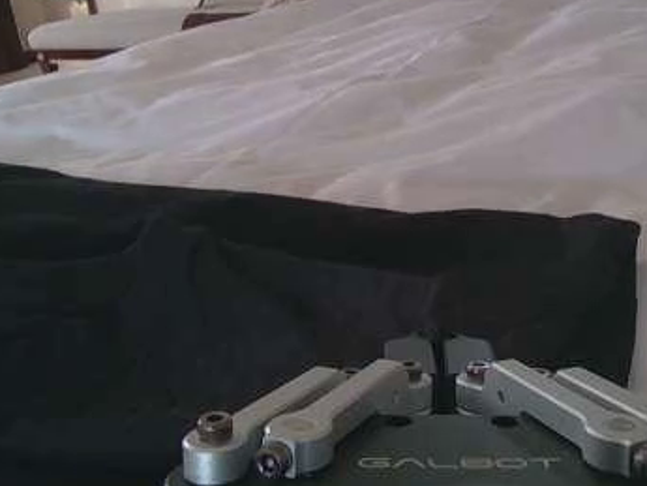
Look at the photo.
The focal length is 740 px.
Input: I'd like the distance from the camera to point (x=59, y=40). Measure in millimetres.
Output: Close to 3823 mm.
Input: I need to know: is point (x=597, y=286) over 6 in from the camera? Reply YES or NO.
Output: YES
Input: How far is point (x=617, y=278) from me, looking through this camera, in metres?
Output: About 0.337 m from the camera.
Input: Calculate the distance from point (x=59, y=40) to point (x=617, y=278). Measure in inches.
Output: Roughly 154.8 in in a straight line.
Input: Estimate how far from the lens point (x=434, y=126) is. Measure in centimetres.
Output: About 60.2 cm from the camera.
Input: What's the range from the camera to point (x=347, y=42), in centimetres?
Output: It's about 102.8 cm away.
